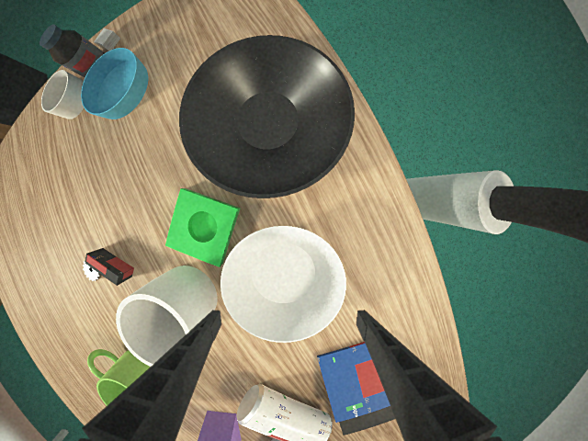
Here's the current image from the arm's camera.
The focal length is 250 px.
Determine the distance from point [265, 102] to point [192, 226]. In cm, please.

16.4

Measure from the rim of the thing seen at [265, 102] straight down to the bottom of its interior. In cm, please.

4.0

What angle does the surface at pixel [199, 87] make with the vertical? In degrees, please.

47

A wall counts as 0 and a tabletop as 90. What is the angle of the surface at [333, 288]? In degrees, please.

25

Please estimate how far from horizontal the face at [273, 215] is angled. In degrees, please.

0

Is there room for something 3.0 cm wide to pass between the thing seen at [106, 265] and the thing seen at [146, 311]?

yes

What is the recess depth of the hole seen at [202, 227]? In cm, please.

1.3

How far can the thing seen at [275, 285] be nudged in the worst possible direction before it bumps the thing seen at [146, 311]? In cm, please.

2.1

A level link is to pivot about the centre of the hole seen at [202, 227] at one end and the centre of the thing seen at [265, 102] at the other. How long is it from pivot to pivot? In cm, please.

13.8

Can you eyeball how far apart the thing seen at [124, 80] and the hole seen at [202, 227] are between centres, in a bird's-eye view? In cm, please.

22.7

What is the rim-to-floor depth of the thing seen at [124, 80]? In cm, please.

3.4

